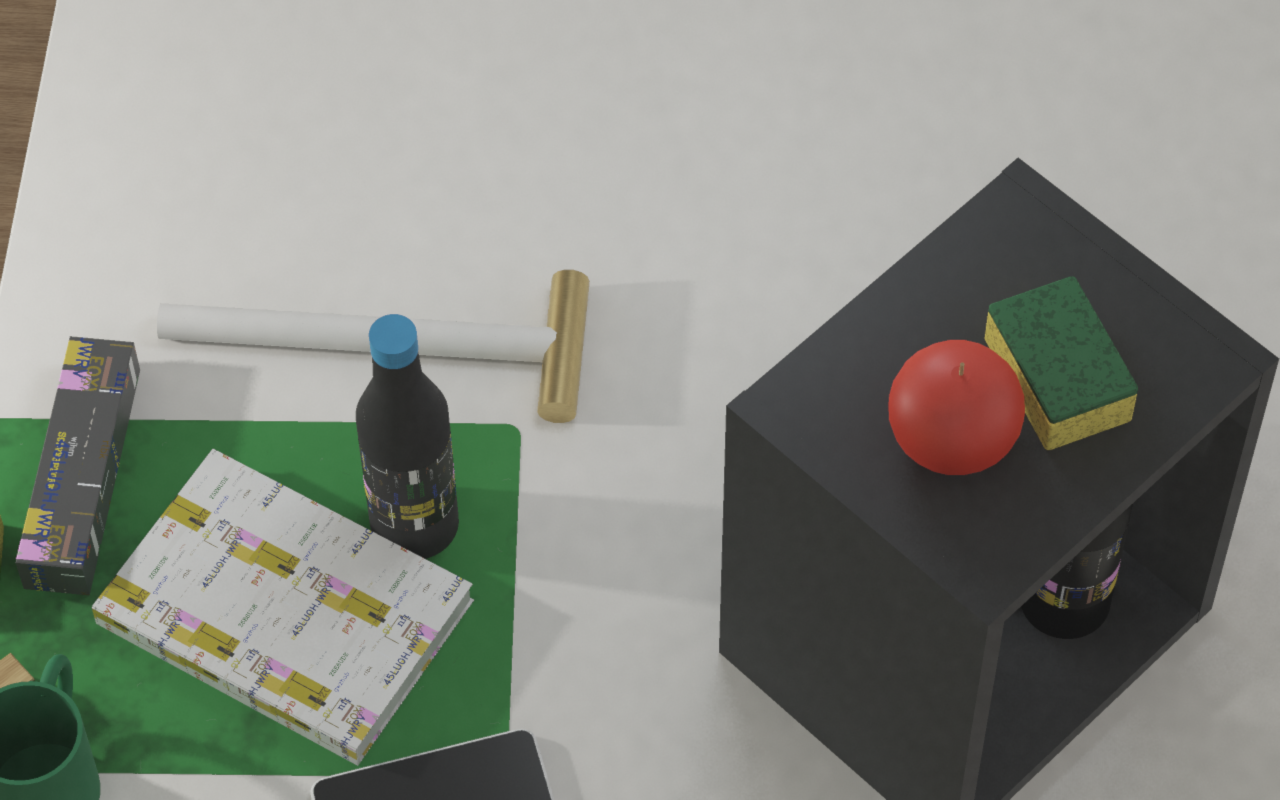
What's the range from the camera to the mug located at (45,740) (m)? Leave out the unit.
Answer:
2.31
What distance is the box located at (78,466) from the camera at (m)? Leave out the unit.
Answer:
2.38
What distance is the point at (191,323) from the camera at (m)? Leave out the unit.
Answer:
2.46
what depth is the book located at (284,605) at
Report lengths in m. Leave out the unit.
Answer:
2.34
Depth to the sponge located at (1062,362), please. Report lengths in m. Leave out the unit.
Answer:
2.06
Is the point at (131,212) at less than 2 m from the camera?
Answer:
no
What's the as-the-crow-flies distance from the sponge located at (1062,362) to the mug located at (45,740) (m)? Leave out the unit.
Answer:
0.72
